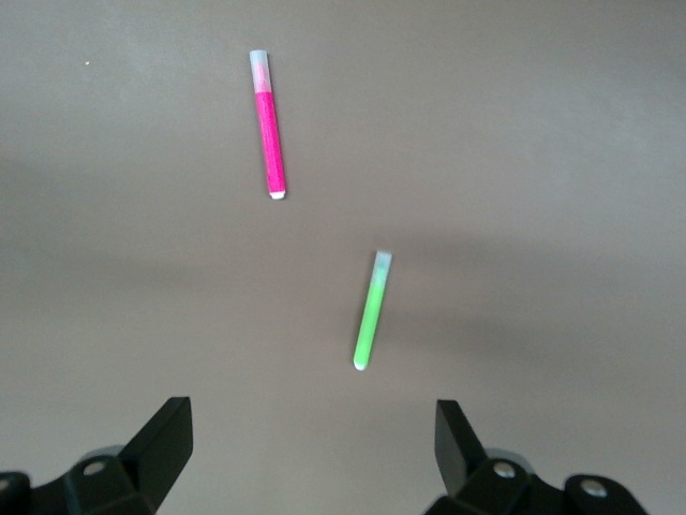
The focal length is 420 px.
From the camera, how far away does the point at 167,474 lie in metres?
0.129

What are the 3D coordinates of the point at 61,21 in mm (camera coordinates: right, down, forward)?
(-252, -210, 365)

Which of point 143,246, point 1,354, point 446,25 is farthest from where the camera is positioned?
point 1,354

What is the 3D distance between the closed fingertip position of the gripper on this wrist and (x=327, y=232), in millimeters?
270

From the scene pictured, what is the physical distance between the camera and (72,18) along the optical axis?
364 millimetres

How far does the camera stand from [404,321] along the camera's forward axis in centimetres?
44.6

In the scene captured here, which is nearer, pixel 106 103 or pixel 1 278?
pixel 106 103

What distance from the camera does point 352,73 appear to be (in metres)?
0.381

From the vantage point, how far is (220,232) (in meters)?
0.417

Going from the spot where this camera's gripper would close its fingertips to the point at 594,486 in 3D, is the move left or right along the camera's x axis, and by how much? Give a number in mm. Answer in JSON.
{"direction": "right", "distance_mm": 69}

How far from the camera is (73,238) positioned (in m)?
0.415

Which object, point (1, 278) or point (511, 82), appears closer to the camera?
point (511, 82)

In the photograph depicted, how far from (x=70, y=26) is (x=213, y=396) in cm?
38.7

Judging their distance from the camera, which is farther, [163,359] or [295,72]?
[163,359]

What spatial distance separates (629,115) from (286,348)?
416 millimetres

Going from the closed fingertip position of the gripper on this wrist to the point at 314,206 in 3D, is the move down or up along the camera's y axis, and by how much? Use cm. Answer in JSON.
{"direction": "up", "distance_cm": 11.2}

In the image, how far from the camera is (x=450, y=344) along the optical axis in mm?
455

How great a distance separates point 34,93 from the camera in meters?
0.379

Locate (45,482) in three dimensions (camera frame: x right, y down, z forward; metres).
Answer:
(-0.357, 0.265, 0.489)

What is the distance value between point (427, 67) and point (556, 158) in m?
0.156

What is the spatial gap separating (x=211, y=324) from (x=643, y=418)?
512 mm

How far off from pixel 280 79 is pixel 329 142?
7.2 centimetres

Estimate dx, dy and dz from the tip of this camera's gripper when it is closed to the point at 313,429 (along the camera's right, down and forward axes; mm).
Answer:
(-26, 138, 315)

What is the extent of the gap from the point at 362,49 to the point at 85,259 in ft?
1.126

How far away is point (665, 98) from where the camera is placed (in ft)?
1.291

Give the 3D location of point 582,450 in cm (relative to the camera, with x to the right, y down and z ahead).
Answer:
(28.5, 23.0, 49.5)

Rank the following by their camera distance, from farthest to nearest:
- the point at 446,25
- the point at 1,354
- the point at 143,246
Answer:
the point at 1,354 > the point at 143,246 > the point at 446,25
